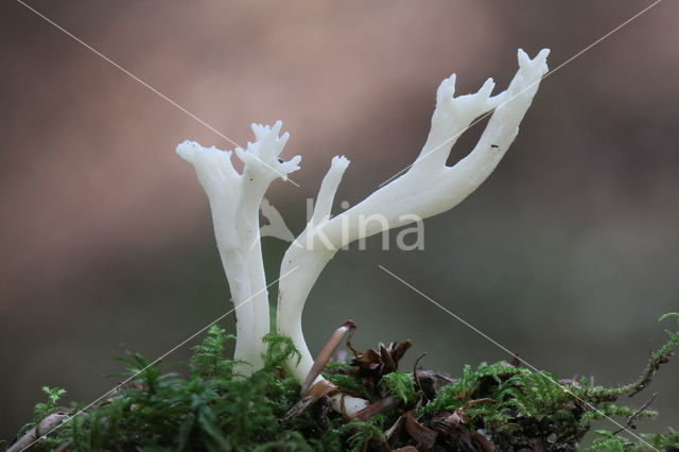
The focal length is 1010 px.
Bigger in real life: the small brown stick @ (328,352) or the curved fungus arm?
the curved fungus arm
